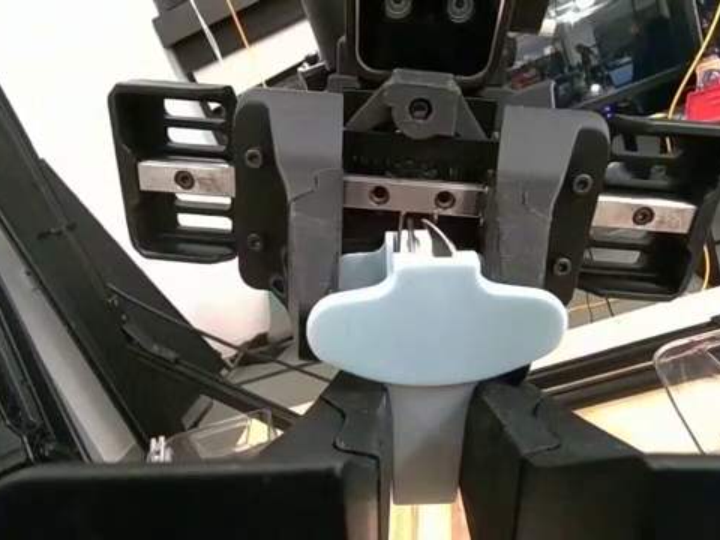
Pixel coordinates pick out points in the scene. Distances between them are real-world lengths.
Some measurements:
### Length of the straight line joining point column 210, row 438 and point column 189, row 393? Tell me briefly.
About 2.5 inches.

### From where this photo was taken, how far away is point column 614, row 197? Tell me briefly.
I'd estimate 5.7 inches.

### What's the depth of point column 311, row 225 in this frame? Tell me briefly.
Estimated at 4.9 inches.

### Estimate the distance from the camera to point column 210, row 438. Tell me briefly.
Roughly 25.1 inches from the viewpoint.

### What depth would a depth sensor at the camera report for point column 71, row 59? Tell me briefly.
It's roughly 117.8 inches from the lens.

